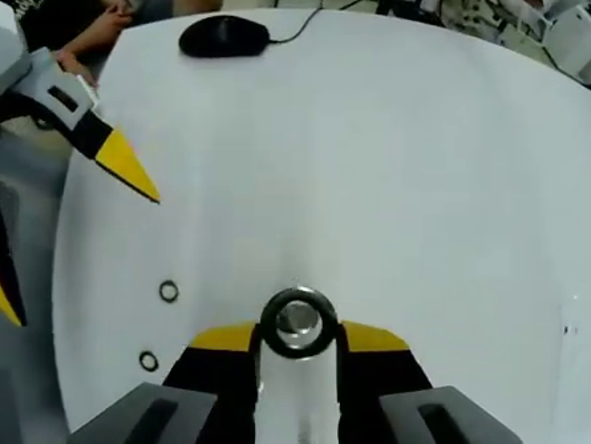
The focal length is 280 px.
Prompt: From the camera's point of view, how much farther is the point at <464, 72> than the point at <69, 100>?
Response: 19.0 cm more distance.

